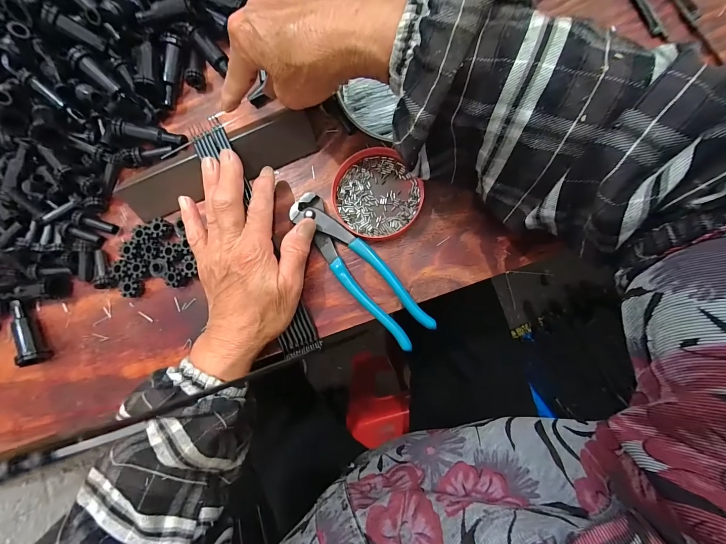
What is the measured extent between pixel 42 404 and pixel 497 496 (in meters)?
0.43

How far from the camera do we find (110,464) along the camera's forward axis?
202 mm

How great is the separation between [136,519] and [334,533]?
129 mm

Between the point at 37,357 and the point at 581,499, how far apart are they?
0.45m

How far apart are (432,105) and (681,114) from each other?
112mm

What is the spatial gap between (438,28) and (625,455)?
0.22 m

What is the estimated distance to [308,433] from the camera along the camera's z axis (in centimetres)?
52.3

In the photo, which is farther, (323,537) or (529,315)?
(529,315)

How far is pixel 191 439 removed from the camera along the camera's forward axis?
8.42 inches

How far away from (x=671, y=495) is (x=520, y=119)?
0.18 m

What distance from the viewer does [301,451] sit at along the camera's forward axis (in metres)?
0.51

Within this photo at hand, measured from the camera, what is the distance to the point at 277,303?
248mm

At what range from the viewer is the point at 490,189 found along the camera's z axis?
22.1 centimetres

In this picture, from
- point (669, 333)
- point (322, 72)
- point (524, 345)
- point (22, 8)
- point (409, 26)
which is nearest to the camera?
point (669, 333)

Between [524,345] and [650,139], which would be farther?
[524,345]

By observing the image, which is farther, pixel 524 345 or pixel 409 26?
pixel 524 345

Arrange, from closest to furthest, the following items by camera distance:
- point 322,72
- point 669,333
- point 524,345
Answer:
point 669,333
point 322,72
point 524,345

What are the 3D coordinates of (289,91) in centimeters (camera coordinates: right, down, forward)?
(-5.2, -12.7, 21.6)

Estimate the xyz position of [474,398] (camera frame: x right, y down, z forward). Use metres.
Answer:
(0.164, 0.186, 0.449)

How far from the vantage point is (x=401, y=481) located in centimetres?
24.3

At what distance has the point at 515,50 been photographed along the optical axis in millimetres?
152

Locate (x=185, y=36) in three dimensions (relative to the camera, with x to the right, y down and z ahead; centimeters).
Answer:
(-17.5, -23.1, 30.1)

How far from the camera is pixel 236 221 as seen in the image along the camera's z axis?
250 millimetres
